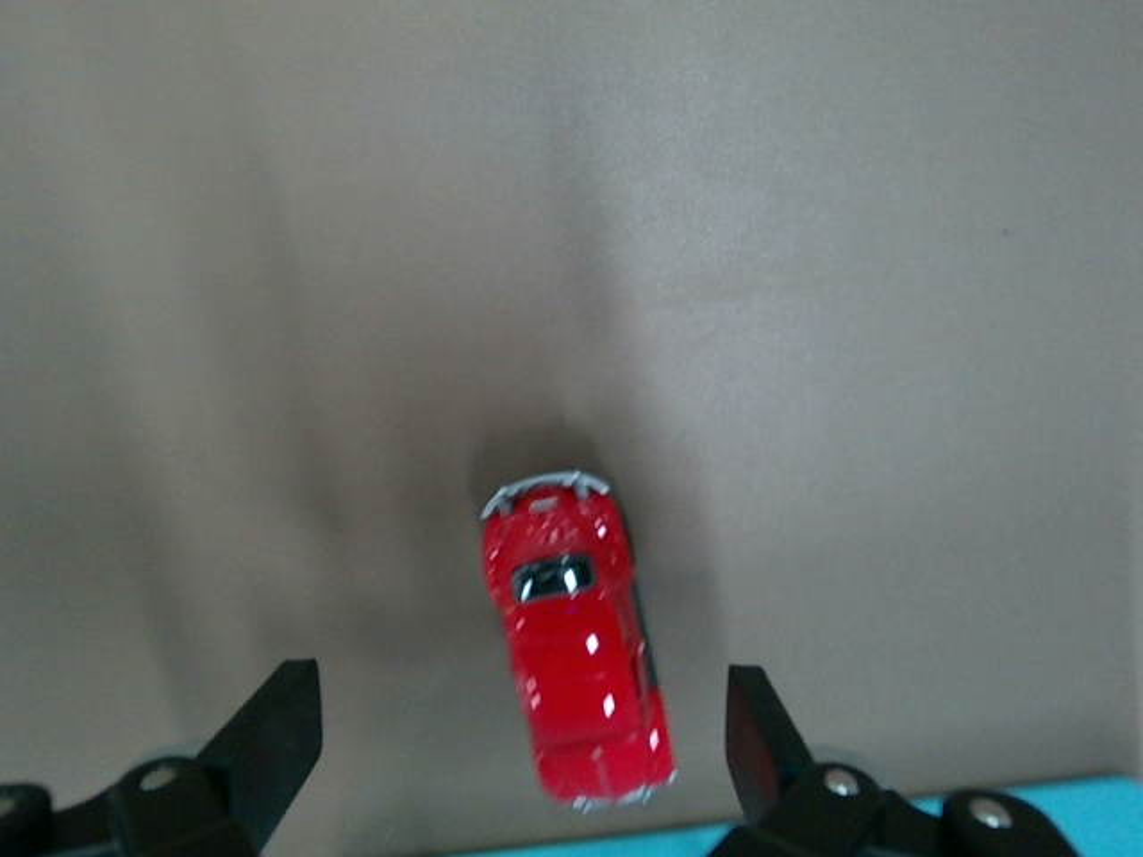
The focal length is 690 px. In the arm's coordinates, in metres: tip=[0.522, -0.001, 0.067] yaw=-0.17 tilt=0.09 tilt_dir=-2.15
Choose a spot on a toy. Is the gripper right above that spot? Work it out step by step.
Toy: pixel (558, 545)
Going straight down, the gripper lands at: (540, 618)
Error right in the image ~ 0.005 m
Error up in the image ~ 0.019 m
Image right, in the arm's axes = (cos(yaw), sin(yaw)) = (cos(-0.17), sin(-0.17)) = (0.986, -0.169)
Image up, in the arm's axes = (-sin(yaw), cos(yaw)) = (0.169, 0.986)
Move = error right * image right + error up * image up = 0.005 * (0.986, -0.169) + 0.019 * (0.169, 0.986) = (0.008, 0.018) m
Target = tip + move = (0.522, -0.001) + (0.008, 0.018) = (0.530, 0.017) m
Distance to move = sqrt(0.008**2 + 0.018**2) = 0.01970 m
Lined up (within 0.02 m)? 0.01970 < 0.02, so yes
